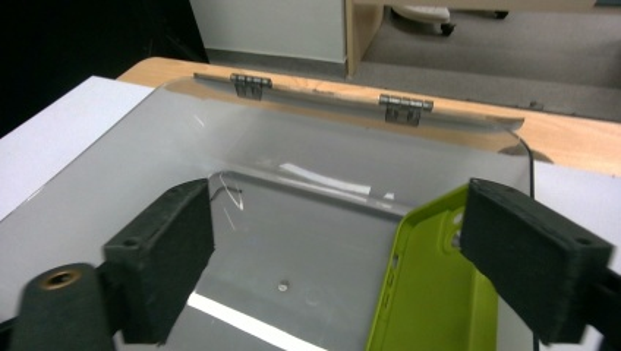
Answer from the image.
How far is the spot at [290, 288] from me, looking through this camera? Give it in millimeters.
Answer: 217 millimeters
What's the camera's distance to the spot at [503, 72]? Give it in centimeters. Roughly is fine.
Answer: 139 centimeters
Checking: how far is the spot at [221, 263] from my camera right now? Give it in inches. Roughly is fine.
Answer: 9 inches
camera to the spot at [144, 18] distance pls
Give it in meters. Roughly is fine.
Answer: 1.23 meters
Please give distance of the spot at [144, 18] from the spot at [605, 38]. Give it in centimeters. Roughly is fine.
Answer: 205 centimeters
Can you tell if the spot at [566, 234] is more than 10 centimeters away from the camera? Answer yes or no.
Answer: no
